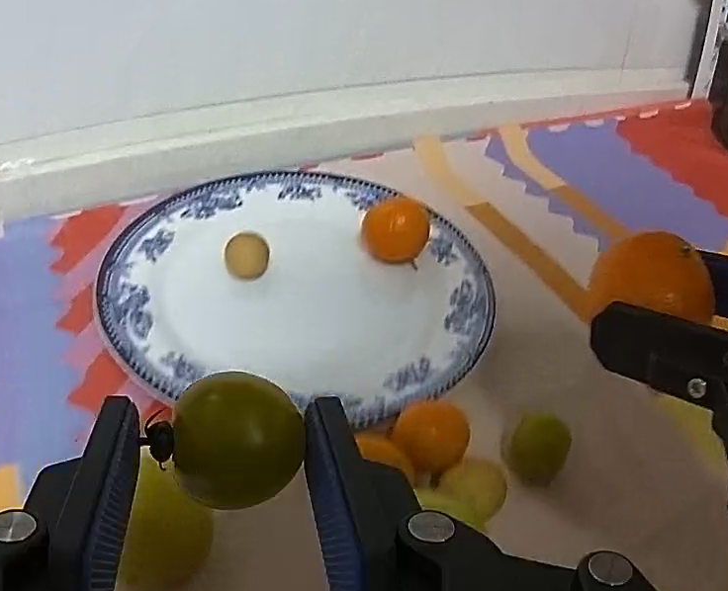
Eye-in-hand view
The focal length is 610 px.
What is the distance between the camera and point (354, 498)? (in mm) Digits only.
83
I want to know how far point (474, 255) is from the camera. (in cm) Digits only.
36.2
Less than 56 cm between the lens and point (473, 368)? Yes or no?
Yes
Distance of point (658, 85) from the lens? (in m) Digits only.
0.593
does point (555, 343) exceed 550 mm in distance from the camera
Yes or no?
No
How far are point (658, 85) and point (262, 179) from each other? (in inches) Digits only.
18.5
